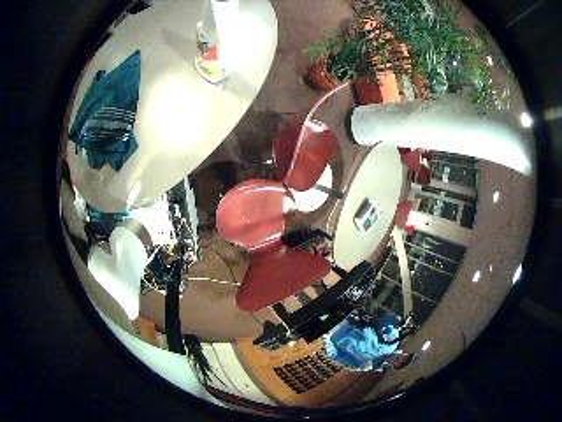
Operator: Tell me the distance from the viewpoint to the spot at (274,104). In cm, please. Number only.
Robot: 107.8
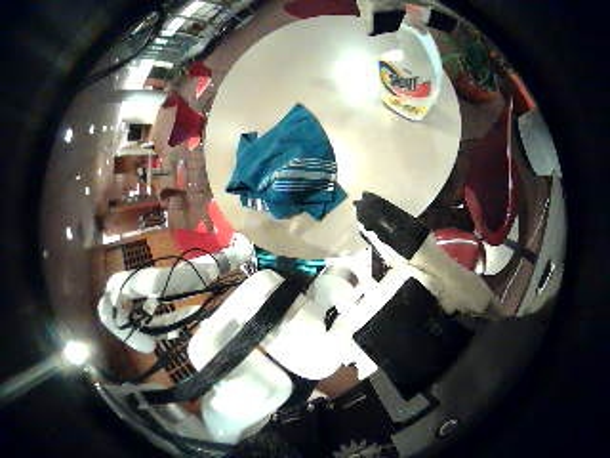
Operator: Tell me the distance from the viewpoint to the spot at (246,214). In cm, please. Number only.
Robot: 48.8
